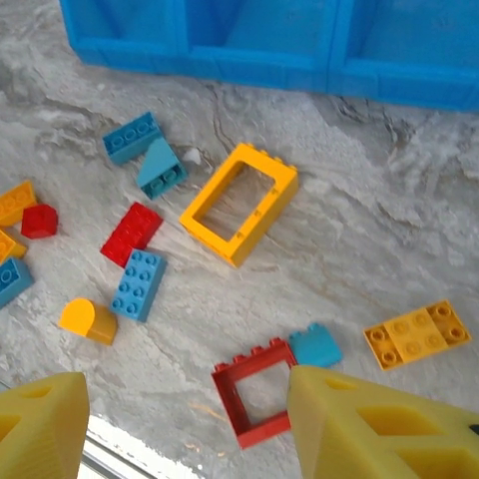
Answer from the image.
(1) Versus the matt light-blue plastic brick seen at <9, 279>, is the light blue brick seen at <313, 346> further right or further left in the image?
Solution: right
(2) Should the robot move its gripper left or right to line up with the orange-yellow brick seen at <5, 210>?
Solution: left
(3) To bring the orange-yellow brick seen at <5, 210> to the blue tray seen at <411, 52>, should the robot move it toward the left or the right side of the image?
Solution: right
